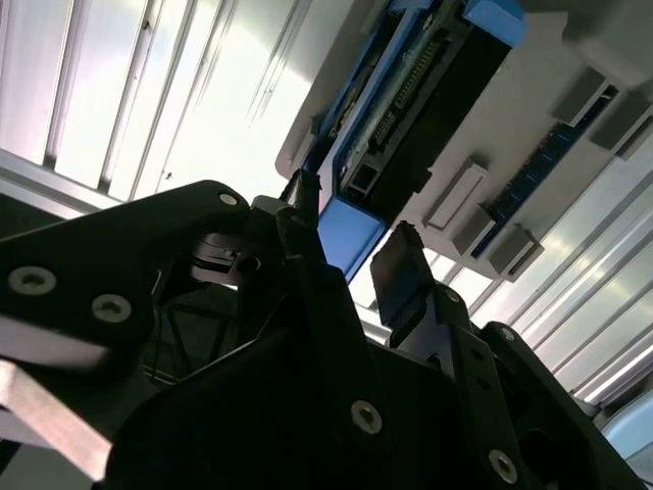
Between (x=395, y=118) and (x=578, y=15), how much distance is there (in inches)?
2.73

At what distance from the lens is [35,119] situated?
0.28m

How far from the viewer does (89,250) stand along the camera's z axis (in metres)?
0.07

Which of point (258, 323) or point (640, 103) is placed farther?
point (640, 103)

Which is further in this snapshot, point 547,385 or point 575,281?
point 575,281

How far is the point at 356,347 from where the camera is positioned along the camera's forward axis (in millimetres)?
76

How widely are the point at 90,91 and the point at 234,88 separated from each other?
97 millimetres

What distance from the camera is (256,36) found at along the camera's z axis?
0.25 metres

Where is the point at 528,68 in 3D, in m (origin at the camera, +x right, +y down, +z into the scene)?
(0.128, -0.110, 0.253)

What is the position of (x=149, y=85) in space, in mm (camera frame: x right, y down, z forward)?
(-116, -105, 267)

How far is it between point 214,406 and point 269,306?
0.04m

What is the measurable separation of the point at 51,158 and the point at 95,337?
296mm

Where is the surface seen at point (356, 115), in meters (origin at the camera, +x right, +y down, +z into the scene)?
(0.012, -0.049, 0.155)

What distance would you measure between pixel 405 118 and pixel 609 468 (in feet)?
0.33

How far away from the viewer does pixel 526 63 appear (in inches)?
9.91

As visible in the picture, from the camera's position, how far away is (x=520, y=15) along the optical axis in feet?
0.34

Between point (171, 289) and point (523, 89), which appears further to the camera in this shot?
point (523, 89)

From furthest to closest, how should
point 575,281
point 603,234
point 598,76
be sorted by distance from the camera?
point 575,281
point 603,234
point 598,76

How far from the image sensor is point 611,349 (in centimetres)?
38.1

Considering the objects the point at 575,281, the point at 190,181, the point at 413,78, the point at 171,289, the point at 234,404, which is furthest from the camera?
the point at 575,281

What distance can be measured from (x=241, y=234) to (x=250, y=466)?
6.1 cm

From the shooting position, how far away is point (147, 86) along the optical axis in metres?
0.27

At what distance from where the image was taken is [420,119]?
125 millimetres
